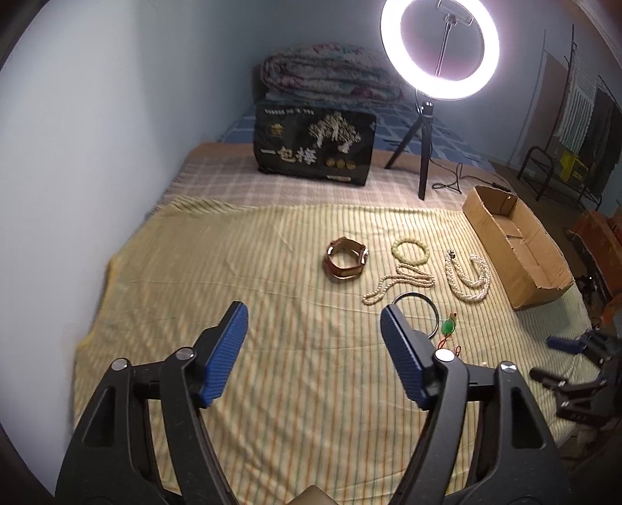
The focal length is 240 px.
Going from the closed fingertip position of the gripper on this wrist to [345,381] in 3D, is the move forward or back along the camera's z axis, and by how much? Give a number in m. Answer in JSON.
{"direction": "forward", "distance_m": 0.090}

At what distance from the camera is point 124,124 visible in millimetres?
265

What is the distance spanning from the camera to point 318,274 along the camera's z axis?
31.4 cm

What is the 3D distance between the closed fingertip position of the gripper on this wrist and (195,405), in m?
0.086

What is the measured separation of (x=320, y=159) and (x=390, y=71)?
0.858m

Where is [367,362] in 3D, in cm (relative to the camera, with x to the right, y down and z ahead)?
(6.1, 12.8, 23.6)

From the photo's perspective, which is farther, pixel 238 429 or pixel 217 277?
pixel 217 277

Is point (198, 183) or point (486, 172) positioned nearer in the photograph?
point (198, 183)

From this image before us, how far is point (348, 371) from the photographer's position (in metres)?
0.229

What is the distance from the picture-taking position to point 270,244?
34.5 cm

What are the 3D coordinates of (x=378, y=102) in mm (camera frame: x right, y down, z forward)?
(341, -723, 1027)

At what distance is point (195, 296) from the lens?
0.274 meters

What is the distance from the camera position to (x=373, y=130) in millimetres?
403

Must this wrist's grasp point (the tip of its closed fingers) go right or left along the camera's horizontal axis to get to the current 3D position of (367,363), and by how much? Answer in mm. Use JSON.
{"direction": "right", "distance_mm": 61}

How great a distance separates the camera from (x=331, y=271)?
317mm

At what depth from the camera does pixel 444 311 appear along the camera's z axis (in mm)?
278

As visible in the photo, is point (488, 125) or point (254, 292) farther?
point (488, 125)

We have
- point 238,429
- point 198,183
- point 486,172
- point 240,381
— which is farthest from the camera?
point 486,172

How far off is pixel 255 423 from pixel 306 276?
0.191 meters

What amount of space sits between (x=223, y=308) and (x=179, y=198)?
25.0 cm

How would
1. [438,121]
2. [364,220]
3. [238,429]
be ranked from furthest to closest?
1. [438,121]
2. [364,220]
3. [238,429]

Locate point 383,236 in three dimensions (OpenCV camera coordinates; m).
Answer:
(0.114, -0.014, 0.369)

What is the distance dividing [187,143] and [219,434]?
59.1 cm

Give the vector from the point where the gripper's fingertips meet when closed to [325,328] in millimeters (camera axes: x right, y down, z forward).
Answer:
(17, 60, 132)

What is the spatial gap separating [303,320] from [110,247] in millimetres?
320

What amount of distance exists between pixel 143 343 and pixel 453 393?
12.09 inches

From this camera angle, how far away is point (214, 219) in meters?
0.370
